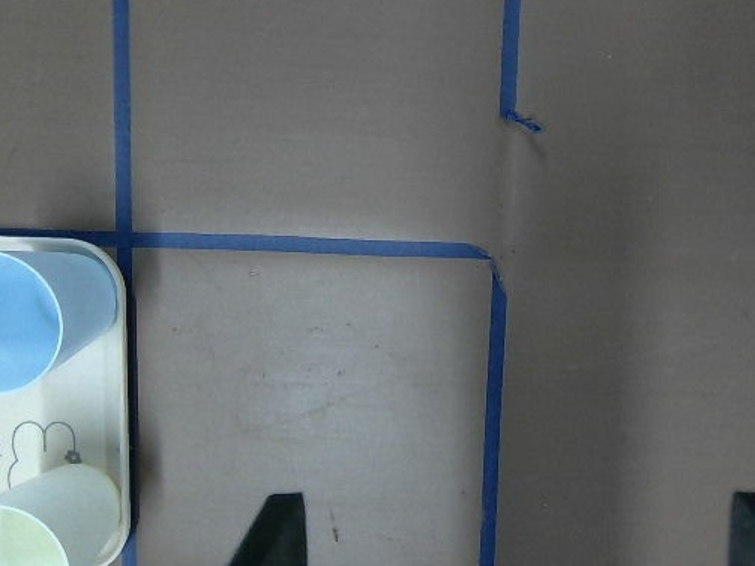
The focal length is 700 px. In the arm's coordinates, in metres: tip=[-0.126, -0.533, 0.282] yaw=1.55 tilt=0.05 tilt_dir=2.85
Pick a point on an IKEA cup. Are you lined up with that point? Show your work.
IKEA cup: at (38, 307)
Spot straight below the gripper: (487, 316)
Gap right in the picture ≈ -0.286 m
Gap up in the picture ≈ 0.013 m
Picture right, in the arm's axes = (cos(yaw), sin(yaw)) = (cos(1.55), sin(1.55)) = (0.021, 1.000)
Picture up, in the arm's axes = (-sin(yaw), cos(yaw)) = (-1.000, 0.021)
Move = gap right · picture right + gap up · picture up = -0.286 · (0.021, 1.000) + 0.013 · (-1.000, 0.021) = (-0.019, -0.286) m
New position = tip + move = (-0.126, -0.533) + (-0.019, -0.286) = (-0.145, -0.819) m
Length of the move = √((-0.019)² + (-0.286)²) = 0.287 m
Lined up (within 0.02 m)? 0.287 ≥ 0.02, so no
